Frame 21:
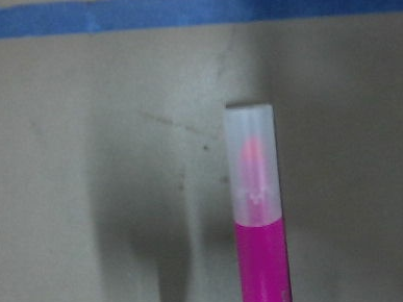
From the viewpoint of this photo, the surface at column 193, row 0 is 148 mm away.
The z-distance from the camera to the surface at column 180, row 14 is 149 mm.
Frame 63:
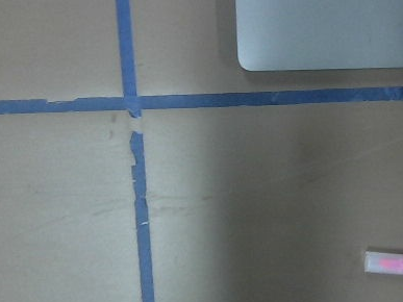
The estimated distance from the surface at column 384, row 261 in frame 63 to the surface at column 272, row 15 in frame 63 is 199 mm.
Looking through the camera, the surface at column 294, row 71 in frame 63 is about 347 mm away.
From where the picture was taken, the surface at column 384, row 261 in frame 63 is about 352 mm away.
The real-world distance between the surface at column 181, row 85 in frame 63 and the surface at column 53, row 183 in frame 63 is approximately 123 mm.
